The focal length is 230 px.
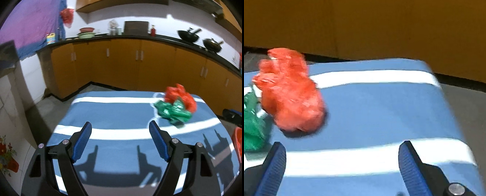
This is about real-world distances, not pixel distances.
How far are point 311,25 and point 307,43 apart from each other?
0.132 meters

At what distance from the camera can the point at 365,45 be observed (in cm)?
107.6

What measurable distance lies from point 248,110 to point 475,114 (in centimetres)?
93.8

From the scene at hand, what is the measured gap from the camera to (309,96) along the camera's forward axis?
235 millimetres

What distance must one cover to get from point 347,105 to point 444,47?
0.787m

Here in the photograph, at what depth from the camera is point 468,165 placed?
209 mm

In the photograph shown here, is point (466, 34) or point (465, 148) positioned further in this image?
point (466, 34)

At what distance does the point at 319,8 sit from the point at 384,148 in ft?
3.128

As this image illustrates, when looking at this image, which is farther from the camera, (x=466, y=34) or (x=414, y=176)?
(x=466, y=34)

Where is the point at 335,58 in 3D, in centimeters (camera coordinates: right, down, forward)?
(-16.3, -21.6, 121.5)

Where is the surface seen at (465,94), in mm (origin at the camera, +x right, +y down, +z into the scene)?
(491, -14, 1022)

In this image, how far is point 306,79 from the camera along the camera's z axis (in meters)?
0.249

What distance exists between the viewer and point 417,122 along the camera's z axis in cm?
25.2

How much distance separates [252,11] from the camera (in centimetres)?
115.4

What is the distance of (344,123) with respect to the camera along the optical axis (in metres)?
0.261

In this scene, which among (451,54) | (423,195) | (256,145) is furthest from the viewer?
(451,54)

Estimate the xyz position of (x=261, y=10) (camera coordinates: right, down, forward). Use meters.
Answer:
(-0.593, -0.511, 1.128)

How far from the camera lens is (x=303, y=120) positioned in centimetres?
22.9

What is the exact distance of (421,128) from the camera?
24.5 centimetres

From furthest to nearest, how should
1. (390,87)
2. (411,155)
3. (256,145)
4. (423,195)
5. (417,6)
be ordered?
(417,6) → (390,87) → (256,145) → (411,155) → (423,195)

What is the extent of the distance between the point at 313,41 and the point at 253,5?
17.52 inches

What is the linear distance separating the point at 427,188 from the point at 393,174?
13.2 centimetres

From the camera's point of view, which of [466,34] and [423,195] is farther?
[466,34]
